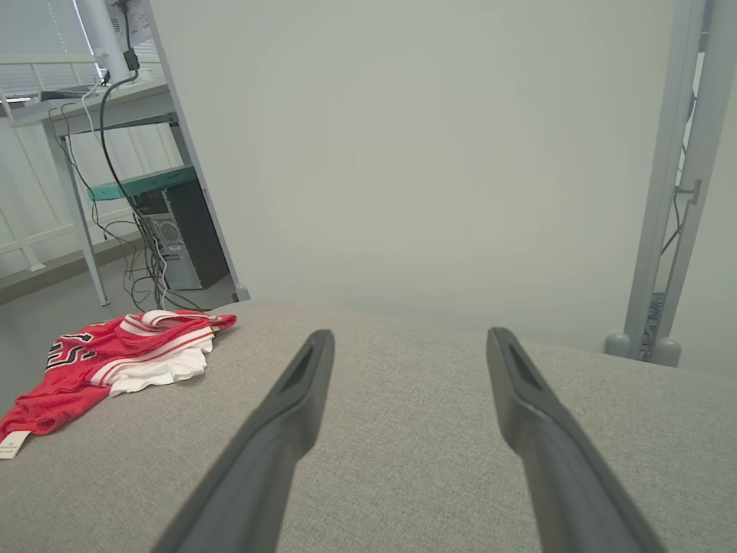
Tell me whether the spot at (485, 490) is closer to the camera than the spot at (521, 154). True or false?

True

Camera-wise, the spot at (394, 288) or the spot at (541, 200), which is closer?

spot at (541, 200)

Identify whichever of the spot at (423, 316) and the spot at (636, 477) lies farther from the camera.

spot at (423, 316)

How far back from the lens is the spot at (146, 437) (centimetres)? Just the number.

37.0

Estimate the distance that separates the spot at (485, 490) and the spot at (146, 437). Answer in centimetres. Just the number.

31.8

The spot at (521, 154) and the spot at (636, 477): distance (centimetres)? Just the number.

49.3

